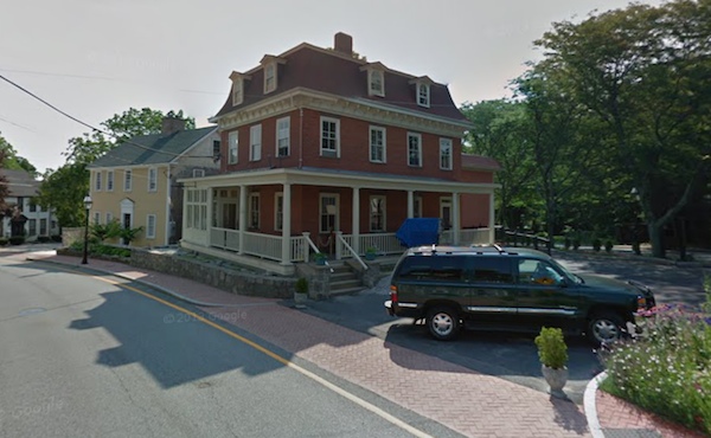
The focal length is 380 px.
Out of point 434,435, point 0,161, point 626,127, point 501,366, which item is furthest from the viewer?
point 0,161

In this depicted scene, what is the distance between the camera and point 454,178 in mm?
22391

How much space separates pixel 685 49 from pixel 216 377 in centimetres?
2657

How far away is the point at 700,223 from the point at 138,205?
42.4m

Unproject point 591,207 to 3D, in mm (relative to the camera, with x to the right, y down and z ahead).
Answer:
(21127, -1006, 34156)

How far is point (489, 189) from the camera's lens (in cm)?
2136

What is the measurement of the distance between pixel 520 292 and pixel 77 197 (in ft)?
157

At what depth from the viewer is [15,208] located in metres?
42.9

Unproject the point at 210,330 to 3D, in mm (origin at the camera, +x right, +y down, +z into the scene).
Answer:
(-3513, 2710, 9250)

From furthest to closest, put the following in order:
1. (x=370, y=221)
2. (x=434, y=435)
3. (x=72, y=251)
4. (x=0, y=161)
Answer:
1. (x=0, y=161)
2. (x=72, y=251)
3. (x=370, y=221)
4. (x=434, y=435)

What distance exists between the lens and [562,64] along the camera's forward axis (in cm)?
2359

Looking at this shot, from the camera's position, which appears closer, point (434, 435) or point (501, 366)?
point (434, 435)

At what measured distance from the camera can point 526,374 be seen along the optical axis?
6590 millimetres

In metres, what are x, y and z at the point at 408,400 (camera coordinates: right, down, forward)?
(0.77, 2.67, 5.61)

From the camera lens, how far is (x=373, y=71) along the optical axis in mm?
18906

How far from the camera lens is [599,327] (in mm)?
7848

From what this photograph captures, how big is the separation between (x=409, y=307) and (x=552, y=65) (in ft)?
73.1

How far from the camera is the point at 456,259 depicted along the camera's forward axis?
8.80 metres

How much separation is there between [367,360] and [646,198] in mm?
23766

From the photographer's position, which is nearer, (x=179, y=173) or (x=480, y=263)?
(x=480, y=263)

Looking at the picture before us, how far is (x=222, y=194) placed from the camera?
21734 mm

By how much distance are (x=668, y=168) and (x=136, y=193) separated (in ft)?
121

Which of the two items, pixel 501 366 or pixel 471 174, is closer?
pixel 501 366
